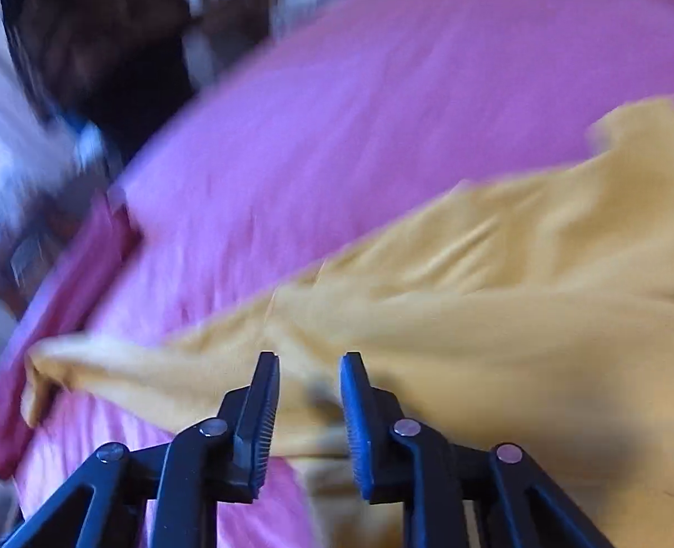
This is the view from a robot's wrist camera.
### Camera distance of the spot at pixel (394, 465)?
0.07 m

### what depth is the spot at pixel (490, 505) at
0.06 m

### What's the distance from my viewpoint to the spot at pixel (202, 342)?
0.20 m

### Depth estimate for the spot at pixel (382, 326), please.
0.16 m

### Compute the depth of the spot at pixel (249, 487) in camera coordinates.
0.06 m

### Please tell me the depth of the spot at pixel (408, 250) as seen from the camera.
0.18 m

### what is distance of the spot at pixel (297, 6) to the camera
1.36 m

